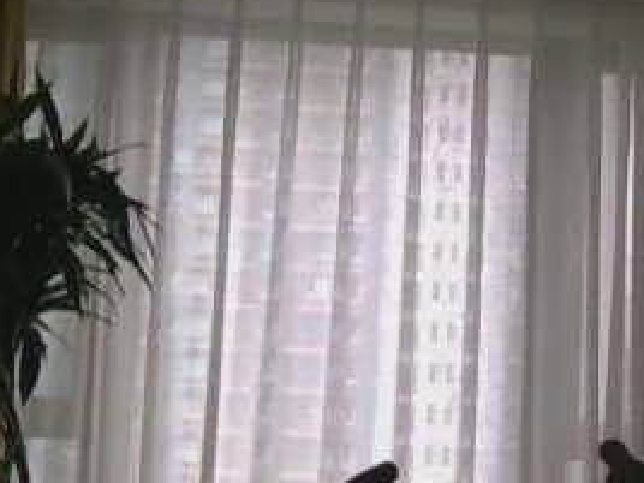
Question: If I'm looking through this camera, how far away is point <246, 390>?
Answer: I'd say 9.4 feet.

Question: Give me the depth of point <419, 318>.
Answer: 9.4 feet or so.

Question: Can you see whether point <621, 215> or point <1, 320> is farther from the camera?
Answer: It would be point <621, 215>.

Question: depth from camera for point <618, 22>
Answer: Close to 9.9 feet.

Question: Along the viewing direction, how far away is point <231, 203>?
Answer: It's 9.8 feet away.

